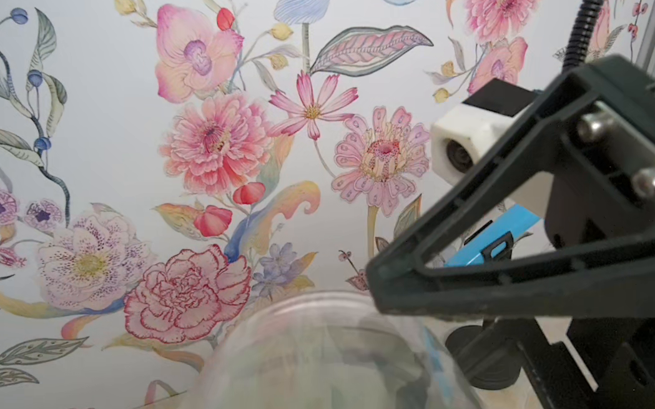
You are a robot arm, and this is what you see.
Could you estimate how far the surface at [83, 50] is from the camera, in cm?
39.8
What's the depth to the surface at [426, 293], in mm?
100
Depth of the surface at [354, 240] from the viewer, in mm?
606
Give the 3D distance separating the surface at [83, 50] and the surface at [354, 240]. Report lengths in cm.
38.1
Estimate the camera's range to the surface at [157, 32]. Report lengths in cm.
41.6
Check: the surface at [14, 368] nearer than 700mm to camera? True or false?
True.
